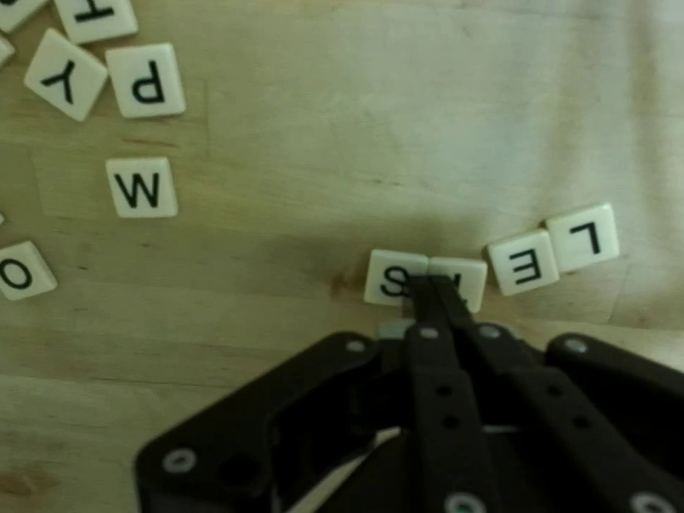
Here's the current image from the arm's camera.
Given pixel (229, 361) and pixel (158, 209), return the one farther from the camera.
Of pixel (229, 361) and pixel (158, 209), the camera is farther from pixel (229, 361).
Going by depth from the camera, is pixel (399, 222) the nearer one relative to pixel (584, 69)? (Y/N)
N.
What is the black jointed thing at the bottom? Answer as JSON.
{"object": "robot gripper"}
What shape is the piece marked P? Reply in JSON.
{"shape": "square"}
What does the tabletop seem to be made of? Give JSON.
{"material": "wood"}
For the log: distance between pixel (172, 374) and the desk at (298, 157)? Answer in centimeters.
A straight line from pixel (172, 374) to the desk at (298, 157) would be 9.9 cm long.
